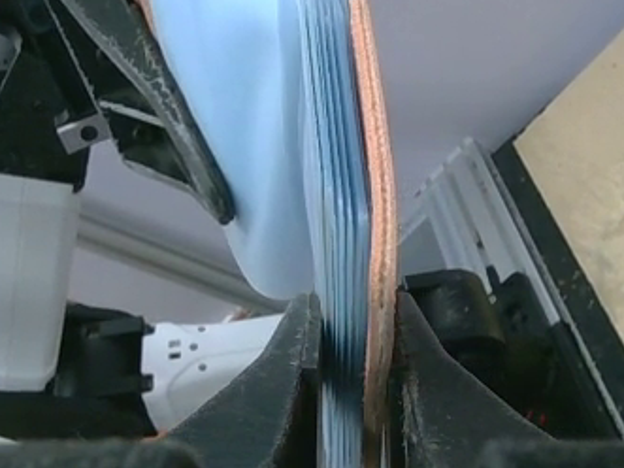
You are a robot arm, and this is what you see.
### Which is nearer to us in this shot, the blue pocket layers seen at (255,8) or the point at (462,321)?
blue pocket layers seen at (255,8)

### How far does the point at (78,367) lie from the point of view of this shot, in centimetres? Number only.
51.2

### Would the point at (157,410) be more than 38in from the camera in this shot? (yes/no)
No

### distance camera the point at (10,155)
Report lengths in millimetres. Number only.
369

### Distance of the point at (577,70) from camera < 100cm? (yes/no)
Yes

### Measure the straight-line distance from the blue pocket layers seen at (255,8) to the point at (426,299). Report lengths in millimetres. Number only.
418

